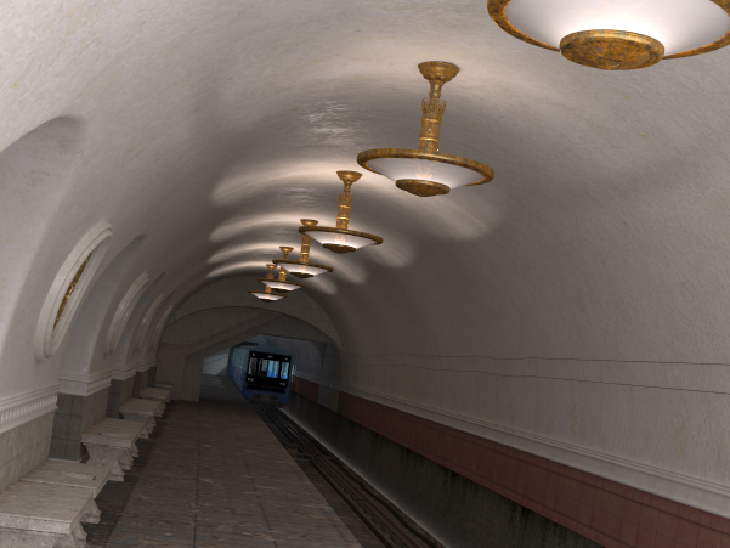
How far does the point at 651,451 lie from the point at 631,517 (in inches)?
29.0

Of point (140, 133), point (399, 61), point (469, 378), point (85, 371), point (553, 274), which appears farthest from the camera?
point (469, 378)

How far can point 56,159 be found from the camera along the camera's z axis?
6.28 meters

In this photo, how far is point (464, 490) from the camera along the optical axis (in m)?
16.9

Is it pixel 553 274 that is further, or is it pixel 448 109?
pixel 553 274

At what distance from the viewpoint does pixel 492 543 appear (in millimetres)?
15010

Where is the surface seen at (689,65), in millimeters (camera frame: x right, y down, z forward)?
(1905, -1223, 6455)

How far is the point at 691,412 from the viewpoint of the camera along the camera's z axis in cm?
928

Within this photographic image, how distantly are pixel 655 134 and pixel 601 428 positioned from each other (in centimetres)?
461

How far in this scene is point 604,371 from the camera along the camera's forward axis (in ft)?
36.8

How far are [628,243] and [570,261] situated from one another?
5.15 feet

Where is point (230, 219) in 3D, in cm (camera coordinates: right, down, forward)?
(-199, -80, 1590)

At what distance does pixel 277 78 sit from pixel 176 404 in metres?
23.9

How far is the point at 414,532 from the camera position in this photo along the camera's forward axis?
18.6 meters

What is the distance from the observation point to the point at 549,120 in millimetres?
8479

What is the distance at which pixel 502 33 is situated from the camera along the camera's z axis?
23.1 feet

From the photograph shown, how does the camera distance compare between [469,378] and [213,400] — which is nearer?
[469,378]

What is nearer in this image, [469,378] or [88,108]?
[88,108]

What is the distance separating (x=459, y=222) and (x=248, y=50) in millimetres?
6721

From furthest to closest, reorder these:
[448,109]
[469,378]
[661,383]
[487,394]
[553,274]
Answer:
1. [469,378]
2. [487,394]
3. [553,274]
4. [661,383]
5. [448,109]

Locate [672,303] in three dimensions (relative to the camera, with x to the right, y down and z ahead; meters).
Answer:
(2.61, 0.25, 9.21)

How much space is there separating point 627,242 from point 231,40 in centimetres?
451

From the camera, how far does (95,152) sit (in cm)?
648
